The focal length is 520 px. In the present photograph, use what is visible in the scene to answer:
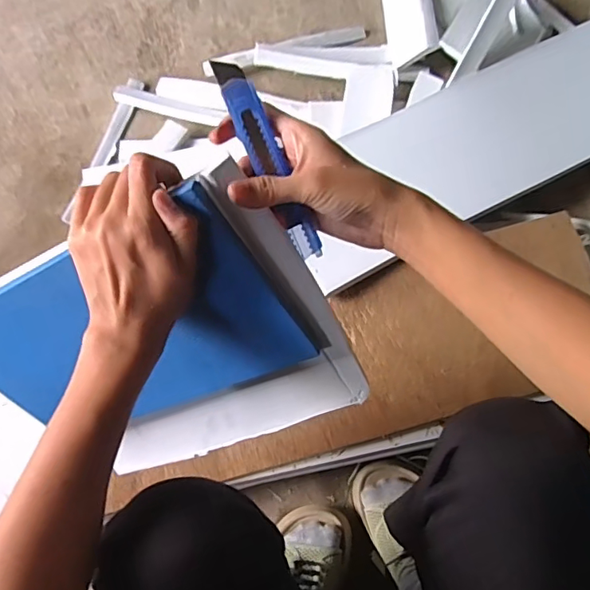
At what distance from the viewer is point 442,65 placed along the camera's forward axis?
0.904 meters

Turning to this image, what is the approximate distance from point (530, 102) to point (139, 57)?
0.678 metres

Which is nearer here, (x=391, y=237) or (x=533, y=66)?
(x=391, y=237)

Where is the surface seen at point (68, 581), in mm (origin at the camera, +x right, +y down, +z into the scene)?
(-130, 165, 282)

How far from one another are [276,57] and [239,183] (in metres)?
0.662

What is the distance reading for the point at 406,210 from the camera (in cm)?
33.5

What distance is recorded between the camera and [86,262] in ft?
1.094

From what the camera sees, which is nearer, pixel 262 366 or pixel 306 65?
pixel 262 366

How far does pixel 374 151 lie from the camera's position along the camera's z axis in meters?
0.880

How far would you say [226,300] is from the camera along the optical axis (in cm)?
37.1

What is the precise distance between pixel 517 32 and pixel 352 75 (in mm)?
275

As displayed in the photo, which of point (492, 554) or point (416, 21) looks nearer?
point (492, 554)

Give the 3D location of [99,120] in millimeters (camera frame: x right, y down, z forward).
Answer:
(-331, -288, 949)

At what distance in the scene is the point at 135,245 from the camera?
315mm

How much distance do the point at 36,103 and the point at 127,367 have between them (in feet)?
2.648

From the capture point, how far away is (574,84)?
90.9cm

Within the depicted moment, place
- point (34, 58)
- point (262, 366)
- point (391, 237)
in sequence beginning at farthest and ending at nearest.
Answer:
1. point (34, 58)
2. point (262, 366)
3. point (391, 237)

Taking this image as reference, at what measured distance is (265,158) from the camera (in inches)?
14.39

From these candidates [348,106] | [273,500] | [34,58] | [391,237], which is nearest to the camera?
[391,237]

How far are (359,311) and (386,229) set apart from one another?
346 mm

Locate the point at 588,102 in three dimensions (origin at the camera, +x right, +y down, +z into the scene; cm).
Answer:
(49.4, -31.6, 90.3)

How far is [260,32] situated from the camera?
99.5cm

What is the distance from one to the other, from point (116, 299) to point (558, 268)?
0.588 meters
